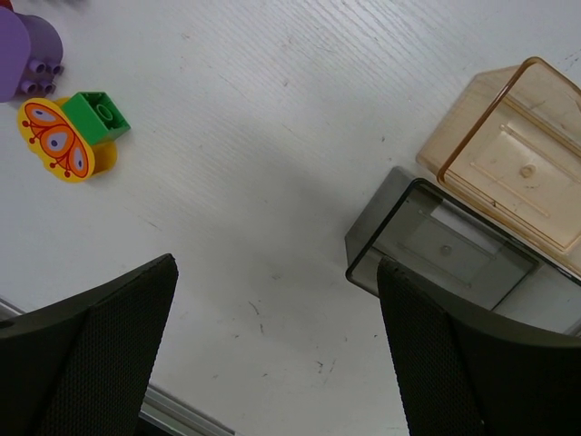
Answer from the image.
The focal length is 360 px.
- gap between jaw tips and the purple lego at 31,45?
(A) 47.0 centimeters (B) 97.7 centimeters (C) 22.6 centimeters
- C
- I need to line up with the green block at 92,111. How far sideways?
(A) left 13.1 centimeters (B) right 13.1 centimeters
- A
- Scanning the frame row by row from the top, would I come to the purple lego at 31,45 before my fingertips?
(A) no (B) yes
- B
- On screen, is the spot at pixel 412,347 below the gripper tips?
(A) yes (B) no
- A
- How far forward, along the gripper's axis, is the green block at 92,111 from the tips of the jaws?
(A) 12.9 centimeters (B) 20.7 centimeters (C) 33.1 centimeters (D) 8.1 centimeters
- A
